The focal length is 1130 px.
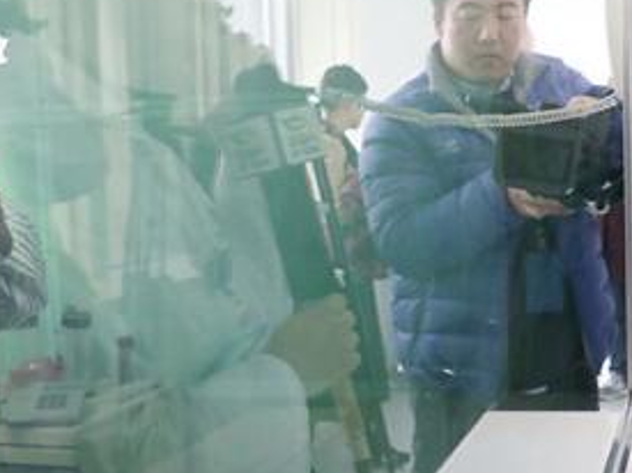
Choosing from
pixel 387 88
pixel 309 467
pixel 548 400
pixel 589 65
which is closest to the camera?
pixel 309 467

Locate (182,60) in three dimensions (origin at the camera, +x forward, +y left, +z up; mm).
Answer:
(276, 31, 42)

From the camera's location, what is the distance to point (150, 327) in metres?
0.26

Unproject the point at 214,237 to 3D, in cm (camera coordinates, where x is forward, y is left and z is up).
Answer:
(29, 2, 0)

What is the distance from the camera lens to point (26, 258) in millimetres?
215

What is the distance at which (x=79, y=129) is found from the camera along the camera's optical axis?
0.23 metres

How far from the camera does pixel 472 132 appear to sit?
640mm

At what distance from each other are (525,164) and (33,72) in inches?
26.6

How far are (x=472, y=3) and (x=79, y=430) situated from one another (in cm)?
44

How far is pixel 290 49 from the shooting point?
0.34m

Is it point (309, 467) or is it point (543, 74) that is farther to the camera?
point (543, 74)

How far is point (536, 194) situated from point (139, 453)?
2.24 feet

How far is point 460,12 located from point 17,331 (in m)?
0.42

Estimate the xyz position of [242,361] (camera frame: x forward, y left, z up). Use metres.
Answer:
(0.31, 0.02, -0.03)

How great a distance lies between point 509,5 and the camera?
0.72 m

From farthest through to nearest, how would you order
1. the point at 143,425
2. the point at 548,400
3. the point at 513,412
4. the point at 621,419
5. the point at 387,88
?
the point at 621,419
the point at 548,400
the point at 513,412
the point at 387,88
the point at 143,425

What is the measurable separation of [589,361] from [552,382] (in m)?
0.30

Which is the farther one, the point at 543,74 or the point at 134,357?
the point at 543,74

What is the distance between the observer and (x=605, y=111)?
1295 millimetres

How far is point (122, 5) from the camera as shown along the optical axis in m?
0.25

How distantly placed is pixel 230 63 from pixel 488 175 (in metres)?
0.44

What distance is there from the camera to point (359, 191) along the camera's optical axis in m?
0.40

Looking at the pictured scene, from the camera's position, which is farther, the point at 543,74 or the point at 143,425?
the point at 543,74
